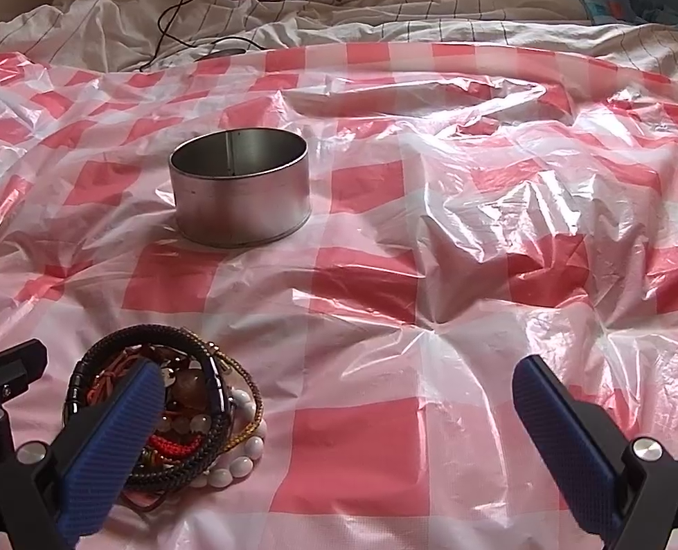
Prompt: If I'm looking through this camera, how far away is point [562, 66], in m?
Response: 0.461m

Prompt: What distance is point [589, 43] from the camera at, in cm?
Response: 54.2cm

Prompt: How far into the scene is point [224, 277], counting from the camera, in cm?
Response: 23.6cm

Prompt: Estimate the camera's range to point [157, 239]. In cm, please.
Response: 27.4cm

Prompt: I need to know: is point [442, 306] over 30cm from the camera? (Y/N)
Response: N

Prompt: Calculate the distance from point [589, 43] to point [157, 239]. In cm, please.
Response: 70.5cm

